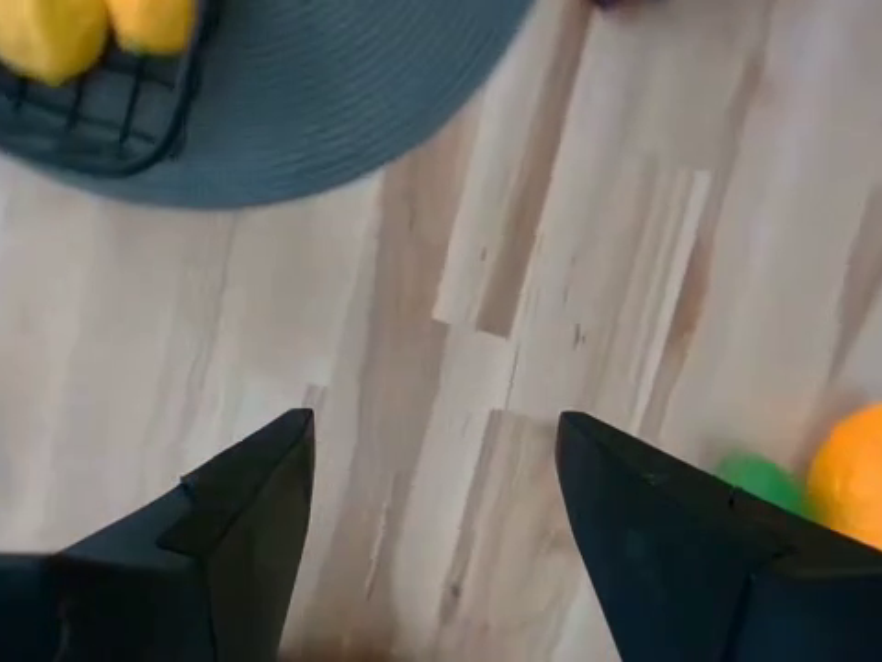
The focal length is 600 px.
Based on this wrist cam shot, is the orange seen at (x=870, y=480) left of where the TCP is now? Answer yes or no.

no

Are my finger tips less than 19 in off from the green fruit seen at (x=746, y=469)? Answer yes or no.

yes

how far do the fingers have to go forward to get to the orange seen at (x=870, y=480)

Approx. 16.6 cm.

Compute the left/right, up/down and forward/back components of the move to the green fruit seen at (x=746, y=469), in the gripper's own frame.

Right by 17.6 cm, then down by 11.8 cm, then forward by 17.4 cm.

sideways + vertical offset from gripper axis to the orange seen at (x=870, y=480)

Right by 23.7 cm, then down by 12.0 cm.

